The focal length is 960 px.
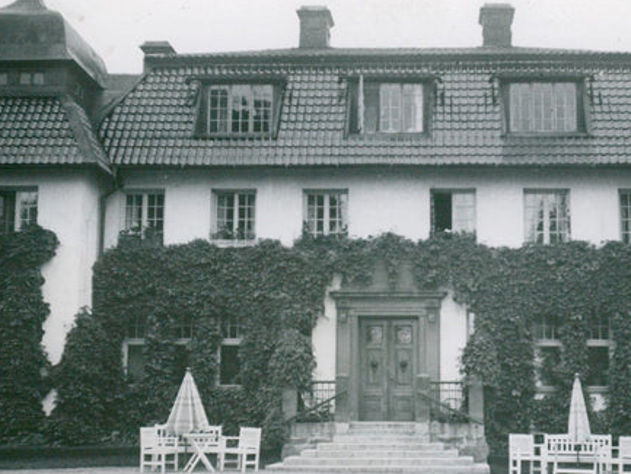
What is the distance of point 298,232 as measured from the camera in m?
21.9

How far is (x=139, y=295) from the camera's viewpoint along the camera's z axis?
21.7 m

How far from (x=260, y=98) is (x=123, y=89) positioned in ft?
14.3

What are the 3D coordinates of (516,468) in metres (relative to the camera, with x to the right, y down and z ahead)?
(3.78, 4.36, 17.94)

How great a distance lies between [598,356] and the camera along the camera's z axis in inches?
820

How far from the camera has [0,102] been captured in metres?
22.2

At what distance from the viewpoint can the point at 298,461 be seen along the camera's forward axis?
18.5 metres

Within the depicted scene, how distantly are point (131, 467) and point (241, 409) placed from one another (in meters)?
2.99

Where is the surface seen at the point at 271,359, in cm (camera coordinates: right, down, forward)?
(-93, 263, 2086)

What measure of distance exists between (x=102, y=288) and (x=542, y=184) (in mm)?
10119

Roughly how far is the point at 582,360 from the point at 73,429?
35.6 feet

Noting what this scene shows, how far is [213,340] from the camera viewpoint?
21548mm

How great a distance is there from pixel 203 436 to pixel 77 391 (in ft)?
11.3

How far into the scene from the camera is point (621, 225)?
835 inches

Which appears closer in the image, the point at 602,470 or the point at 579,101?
the point at 602,470

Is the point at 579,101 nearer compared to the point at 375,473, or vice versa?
the point at 375,473

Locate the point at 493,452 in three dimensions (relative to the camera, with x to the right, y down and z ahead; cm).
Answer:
(374, 454, 2009)

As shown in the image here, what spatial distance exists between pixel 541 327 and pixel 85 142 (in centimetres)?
1087

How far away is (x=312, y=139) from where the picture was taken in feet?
72.6

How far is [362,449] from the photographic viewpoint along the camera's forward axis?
18820 millimetres

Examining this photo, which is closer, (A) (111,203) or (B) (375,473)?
(B) (375,473)
